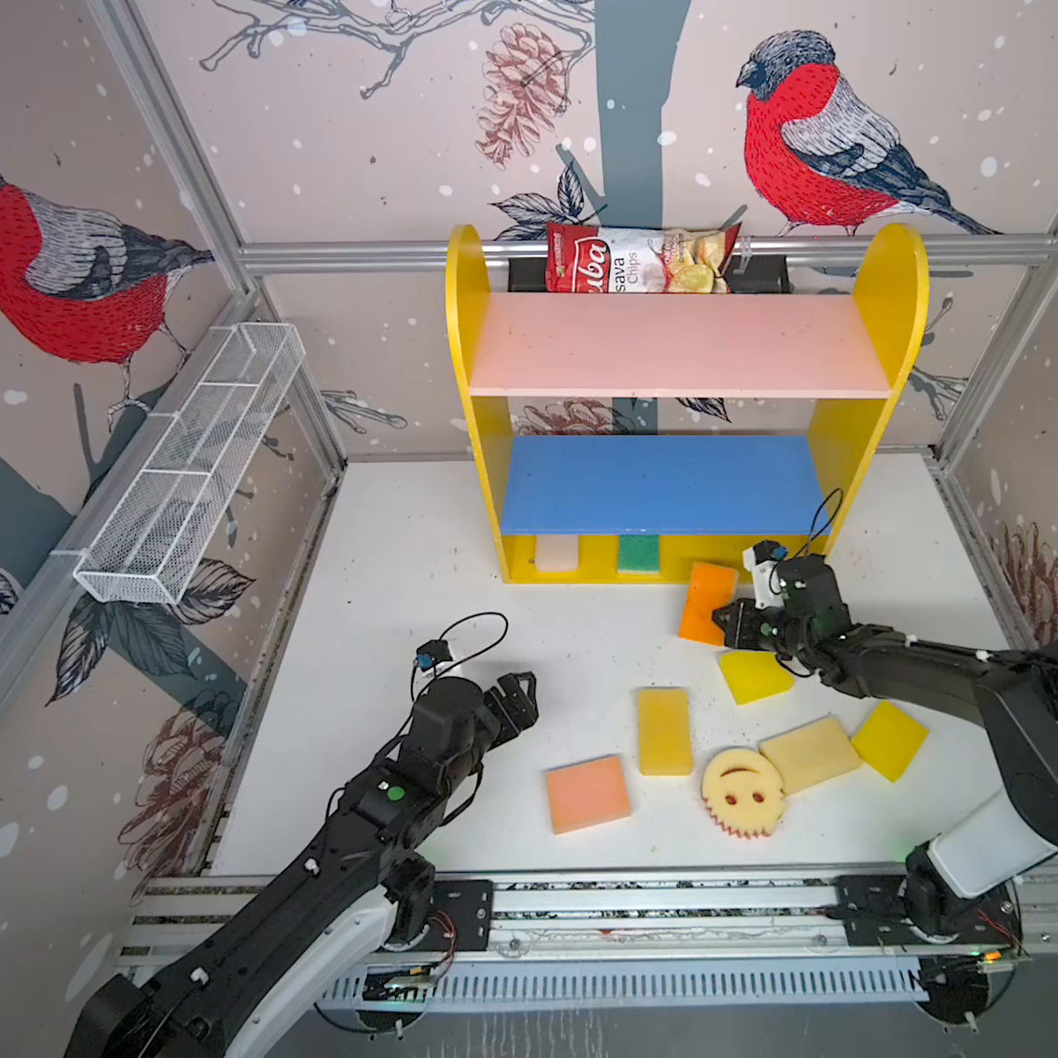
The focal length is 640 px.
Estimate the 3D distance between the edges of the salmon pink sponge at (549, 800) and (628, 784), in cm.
10.4
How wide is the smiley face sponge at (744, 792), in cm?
10.7
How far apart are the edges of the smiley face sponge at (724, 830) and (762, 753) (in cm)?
10.5
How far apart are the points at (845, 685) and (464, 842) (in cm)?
50.9
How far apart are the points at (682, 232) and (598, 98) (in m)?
0.20
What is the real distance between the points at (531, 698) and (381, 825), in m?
0.25
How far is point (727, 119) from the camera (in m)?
0.84
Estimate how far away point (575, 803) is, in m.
0.82
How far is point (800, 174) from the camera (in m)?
0.90
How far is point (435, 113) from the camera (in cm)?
82.9
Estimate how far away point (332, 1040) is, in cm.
68.2
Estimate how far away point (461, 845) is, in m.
0.81
